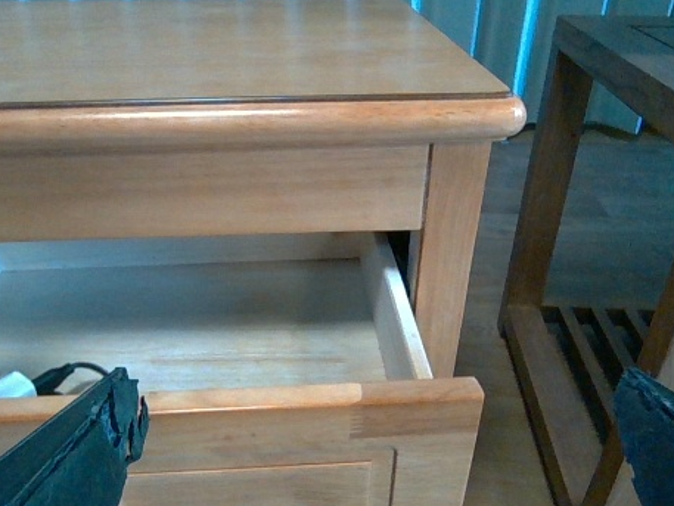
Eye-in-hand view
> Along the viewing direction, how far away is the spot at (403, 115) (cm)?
34.2
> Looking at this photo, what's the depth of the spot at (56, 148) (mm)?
330
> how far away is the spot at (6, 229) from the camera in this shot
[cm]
36.5
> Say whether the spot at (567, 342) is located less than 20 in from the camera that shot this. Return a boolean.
False
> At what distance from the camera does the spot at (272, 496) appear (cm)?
29.9
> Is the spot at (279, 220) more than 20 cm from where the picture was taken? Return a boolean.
True
